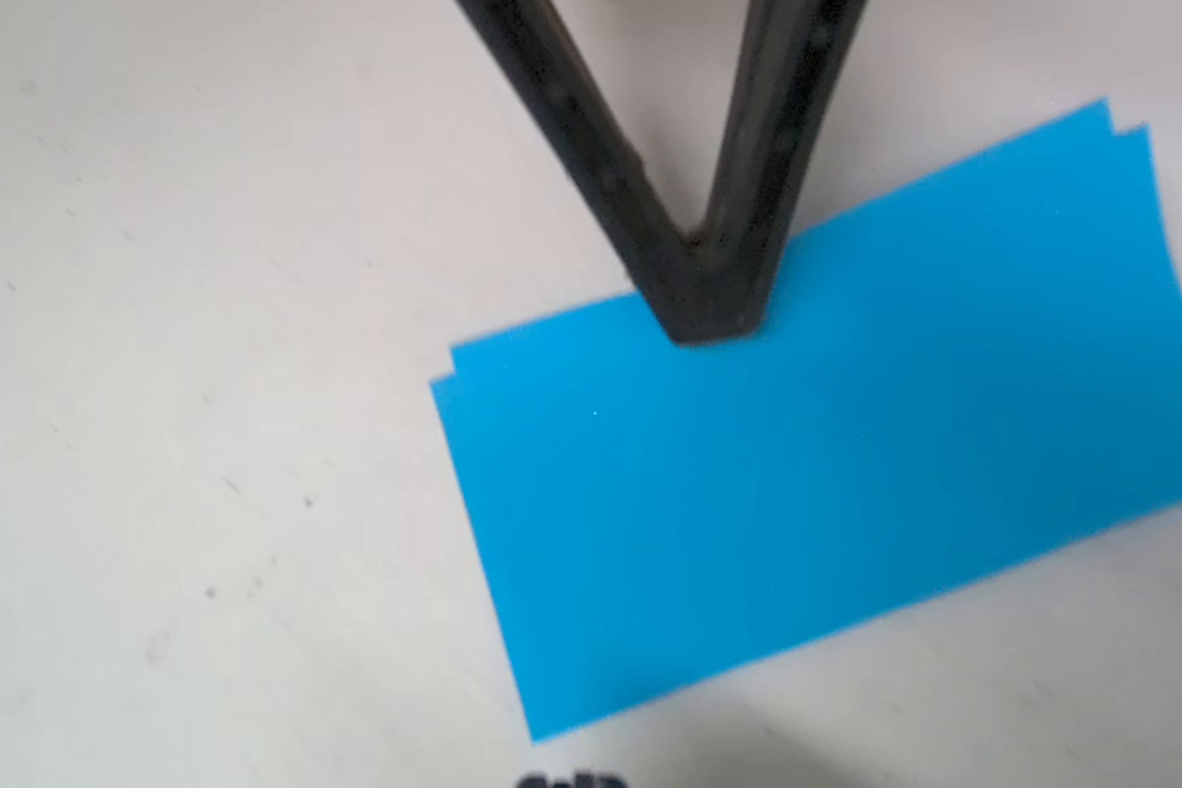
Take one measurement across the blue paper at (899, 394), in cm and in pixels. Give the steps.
Real span ≈ 12.3 cm
Edge pixels: (480, 553), (1177, 289)
Span in the image = √((1177 - 480)² + (553 - 289)²) = 745 px
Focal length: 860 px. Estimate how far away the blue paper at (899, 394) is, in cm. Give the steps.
Depth = focal length · real span / span in the image = 860 · 12.3 / 745 = 14.2 cm
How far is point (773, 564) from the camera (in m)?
0.130
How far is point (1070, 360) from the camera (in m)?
0.141
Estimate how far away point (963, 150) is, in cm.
16.3
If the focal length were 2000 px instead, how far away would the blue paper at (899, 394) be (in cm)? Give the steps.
Depth = focal length · real span / span in the image = 2000 · 12.3 / 745 = 33.0 cm
